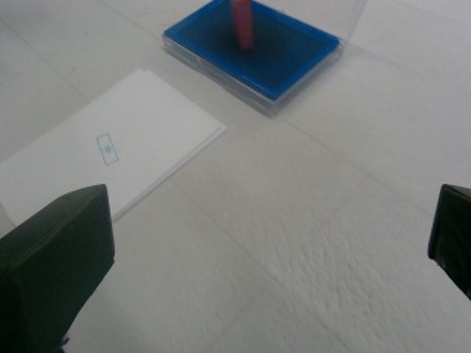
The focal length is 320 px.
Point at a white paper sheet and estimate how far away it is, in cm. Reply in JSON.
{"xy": [121, 144], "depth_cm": 24.2}
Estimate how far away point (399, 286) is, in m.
0.172
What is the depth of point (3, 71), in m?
0.308
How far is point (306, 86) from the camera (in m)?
0.256
